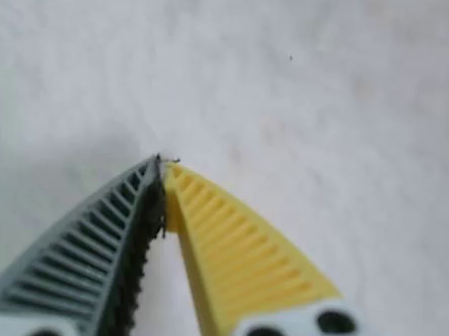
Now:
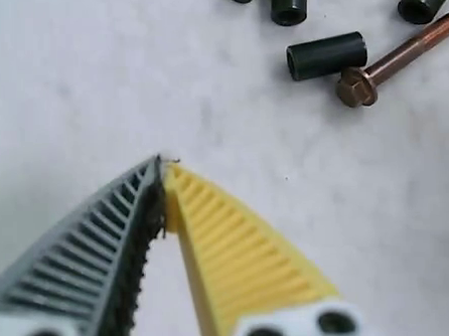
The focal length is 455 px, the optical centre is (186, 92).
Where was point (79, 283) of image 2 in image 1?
on the gripper
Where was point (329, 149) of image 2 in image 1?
[353, 15]
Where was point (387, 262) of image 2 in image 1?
[419, 168]
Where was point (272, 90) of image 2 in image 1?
out of view
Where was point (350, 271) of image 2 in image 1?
[369, 180]
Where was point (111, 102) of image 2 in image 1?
out of view
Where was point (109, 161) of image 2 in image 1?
[36, 32]
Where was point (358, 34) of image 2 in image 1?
out of view
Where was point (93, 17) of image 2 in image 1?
out of view
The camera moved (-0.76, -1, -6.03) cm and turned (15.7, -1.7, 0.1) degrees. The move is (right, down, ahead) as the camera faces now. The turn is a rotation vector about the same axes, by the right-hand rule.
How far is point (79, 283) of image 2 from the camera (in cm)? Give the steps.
Match in image 1: it moves with the camera, so can't triangulate
Estimated depth ~ 8.4 cm
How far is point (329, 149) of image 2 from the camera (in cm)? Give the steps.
Match in image 1: (353, 15)
Lens distortion: small
Without the rotation = (353, 15) rotated by (-15.7, 1.7, -0.1) degrees = (367, 140)
Disparity in x = 367 - 329 = 38 px
Pixels from centre = 367 - 186 = 181 px
Depth = (focal length * move right - pixels from centre * move ahead) / disparity = (455 * (-0.76) - 181 * (-6.03)) / 38 = (-345.8 - (-1091.43)) / 38 = 745.63 / 38 = 19.6 cm
